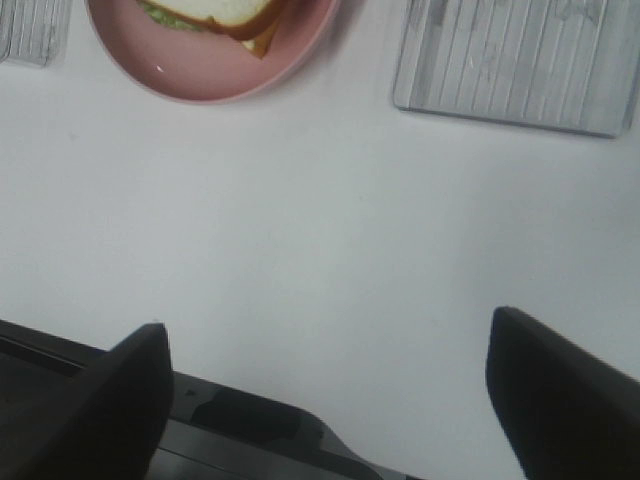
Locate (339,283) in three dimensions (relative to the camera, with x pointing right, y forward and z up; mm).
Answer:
(14, 367, -45)

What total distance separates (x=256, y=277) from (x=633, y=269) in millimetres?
255

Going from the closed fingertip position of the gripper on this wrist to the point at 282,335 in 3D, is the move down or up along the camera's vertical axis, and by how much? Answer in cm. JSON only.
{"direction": "down", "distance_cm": 5.5}

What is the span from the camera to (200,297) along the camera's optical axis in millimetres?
396

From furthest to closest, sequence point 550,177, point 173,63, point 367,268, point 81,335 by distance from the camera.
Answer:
point 81,335 → point 173,63 → point 367,268 → point 550,177

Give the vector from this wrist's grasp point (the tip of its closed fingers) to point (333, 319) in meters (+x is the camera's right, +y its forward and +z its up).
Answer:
(0.010, 0.249, -0.041)

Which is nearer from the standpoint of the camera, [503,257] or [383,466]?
[503,257]

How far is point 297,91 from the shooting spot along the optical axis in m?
0.372

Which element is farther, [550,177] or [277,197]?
[277,197]

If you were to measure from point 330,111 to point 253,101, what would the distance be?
2.41 inches

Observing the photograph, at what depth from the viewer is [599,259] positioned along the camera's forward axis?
32.3cm

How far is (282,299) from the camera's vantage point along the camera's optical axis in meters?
0.378

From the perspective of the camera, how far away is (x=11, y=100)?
43.9 centimetres

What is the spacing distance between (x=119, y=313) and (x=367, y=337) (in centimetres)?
20.7

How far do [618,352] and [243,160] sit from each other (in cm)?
28.8

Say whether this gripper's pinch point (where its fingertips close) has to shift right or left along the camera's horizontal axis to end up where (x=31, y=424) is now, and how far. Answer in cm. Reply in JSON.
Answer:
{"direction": "left", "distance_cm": 4.4}

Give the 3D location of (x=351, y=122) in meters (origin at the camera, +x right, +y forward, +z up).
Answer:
(0.023, 0.362, 0.072)

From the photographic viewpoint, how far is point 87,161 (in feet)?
1.379

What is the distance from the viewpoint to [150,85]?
1.226 feet

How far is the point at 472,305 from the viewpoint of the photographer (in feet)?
1.127

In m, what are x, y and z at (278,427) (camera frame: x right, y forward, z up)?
(-0.032, 0.383, -0.157)

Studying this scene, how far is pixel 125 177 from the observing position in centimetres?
41.1

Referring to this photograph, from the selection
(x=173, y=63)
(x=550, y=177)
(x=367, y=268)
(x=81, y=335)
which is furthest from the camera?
(x=81, y=335)

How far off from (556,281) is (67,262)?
38.2 cm

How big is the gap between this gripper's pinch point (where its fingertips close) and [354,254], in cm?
24.5

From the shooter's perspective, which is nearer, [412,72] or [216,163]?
[412,72]

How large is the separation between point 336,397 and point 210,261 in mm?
141
